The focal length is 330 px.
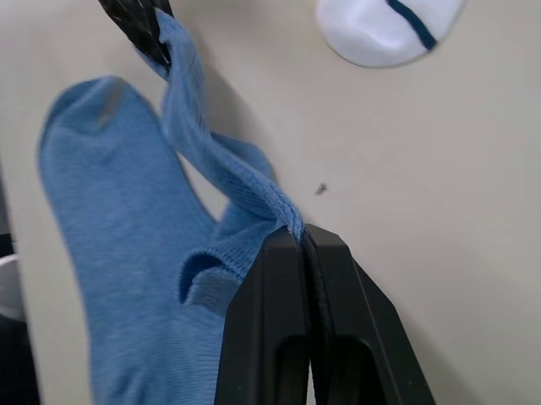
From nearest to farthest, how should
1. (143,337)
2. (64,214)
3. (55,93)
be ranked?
1. (143,337)
2. (64,214)
3. (55,93)

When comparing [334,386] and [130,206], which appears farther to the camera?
[130,206]

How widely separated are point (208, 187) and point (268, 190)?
0.239 ft

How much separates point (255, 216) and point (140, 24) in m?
0.123

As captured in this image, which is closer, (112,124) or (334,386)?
(334,386)

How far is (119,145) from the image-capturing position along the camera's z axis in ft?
0.625

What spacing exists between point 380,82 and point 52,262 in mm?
199

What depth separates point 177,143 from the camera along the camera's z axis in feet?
0.577

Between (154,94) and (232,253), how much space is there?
13.8 cm

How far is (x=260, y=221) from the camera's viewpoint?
149 millimetres

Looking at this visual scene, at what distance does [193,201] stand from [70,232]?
0.071 meters

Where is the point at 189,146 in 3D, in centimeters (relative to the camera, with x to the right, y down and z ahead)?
(-3.9, -2.6, 15.7)

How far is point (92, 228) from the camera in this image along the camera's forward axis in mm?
175

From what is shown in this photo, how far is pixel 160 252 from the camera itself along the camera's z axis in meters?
0.165

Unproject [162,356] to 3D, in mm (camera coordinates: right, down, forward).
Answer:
(-47, 68, 142)

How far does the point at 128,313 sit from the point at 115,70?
0.519ft

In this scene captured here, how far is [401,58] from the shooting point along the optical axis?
0.174 m

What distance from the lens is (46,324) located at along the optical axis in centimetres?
16.2

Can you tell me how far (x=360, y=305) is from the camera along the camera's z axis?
0.063m

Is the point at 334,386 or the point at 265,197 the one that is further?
the point at 265,197

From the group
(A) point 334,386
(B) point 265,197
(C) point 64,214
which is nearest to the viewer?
(A) point 334,386

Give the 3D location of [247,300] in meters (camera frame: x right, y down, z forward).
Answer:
(-0.005, 0.020, 0.065)

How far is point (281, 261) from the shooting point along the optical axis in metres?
0.072
